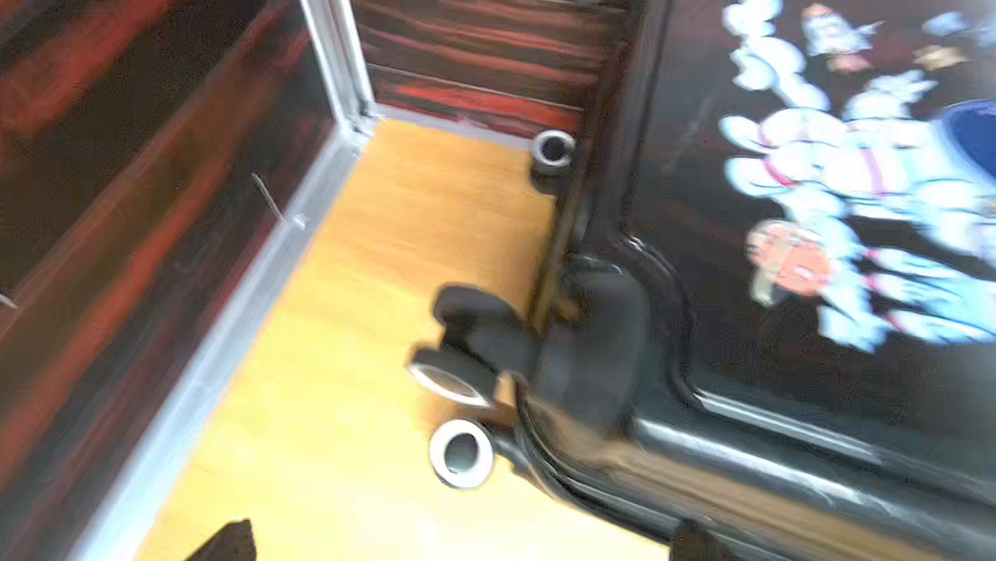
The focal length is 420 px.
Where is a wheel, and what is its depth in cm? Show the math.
Pixel: (459, 444)
Edges: (429, 453), (495, 453)
Size in the image = 495 - 429 = 66 px
Real size: about 5.7 cm
Distance = focal length * real size / size in the image = 420 * 5.7 / 66 = 36.3 cm
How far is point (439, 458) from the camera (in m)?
0.37
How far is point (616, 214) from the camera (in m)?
0.21
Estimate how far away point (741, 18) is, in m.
0.26
